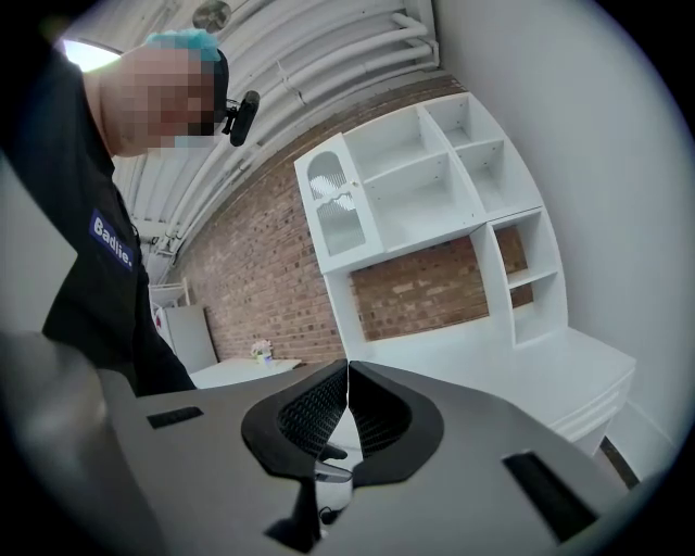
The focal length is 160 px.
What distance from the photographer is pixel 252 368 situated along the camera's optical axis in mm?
1183

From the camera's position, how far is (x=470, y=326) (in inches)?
27.86

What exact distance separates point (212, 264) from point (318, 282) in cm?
158.0

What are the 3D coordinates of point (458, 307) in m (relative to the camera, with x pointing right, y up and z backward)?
(0.607, -0.173, -0.812)

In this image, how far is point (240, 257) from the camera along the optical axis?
145.5 cm

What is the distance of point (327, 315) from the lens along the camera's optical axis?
1130 mm

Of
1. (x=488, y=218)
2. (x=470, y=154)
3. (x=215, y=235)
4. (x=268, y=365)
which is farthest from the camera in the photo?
(x=215, y=235)

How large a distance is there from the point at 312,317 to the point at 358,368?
3.754ft

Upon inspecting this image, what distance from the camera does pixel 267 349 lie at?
1156mm

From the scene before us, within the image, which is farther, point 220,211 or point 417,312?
point 220,211

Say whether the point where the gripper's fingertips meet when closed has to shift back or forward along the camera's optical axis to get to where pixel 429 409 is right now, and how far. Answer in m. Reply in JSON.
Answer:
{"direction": "back", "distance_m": 0.055}

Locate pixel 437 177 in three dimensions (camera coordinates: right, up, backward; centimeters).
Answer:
(45.1, 51.3, -71.6)

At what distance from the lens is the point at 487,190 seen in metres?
0.67

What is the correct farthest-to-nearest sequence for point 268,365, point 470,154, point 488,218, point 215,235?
1. point 215,235
2. point 268,365
3. point 470,154
4. point 488,218

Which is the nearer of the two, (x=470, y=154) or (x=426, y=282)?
(x=470, y=154)

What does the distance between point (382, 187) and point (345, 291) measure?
0.57 metres

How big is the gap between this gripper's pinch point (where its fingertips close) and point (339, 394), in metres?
0.03

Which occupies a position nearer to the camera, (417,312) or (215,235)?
(417,312)

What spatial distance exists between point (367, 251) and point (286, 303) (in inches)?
35.37

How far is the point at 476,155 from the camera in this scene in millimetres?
545

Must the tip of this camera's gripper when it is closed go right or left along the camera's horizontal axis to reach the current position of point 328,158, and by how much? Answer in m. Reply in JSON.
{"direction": "left", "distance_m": 0.098}

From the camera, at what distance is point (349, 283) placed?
97.3cm

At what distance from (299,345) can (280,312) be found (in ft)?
1.03

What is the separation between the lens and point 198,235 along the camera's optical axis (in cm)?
184.8

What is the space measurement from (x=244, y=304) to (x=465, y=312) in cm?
180.5

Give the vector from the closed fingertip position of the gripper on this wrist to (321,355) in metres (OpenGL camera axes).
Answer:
(-0.202, -0.541, -1.053)

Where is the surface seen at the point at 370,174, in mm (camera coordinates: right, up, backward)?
(125, 610, -881)
